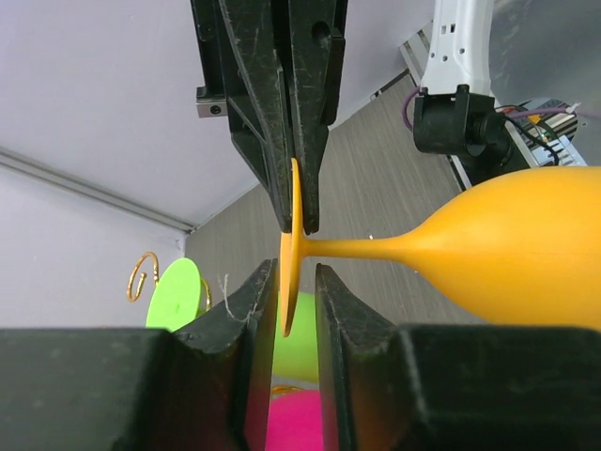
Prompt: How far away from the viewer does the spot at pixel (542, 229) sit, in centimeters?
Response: roughly 13.6 cm

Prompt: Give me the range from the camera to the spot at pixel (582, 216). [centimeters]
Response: roughly 13.1 cm

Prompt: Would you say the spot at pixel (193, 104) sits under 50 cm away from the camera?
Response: no

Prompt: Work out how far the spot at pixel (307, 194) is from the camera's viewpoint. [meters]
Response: roughly 0.151 m

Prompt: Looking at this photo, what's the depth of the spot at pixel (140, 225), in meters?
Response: roughly 0.961 m

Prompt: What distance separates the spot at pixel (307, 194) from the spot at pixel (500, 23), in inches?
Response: roughly 23.2 in

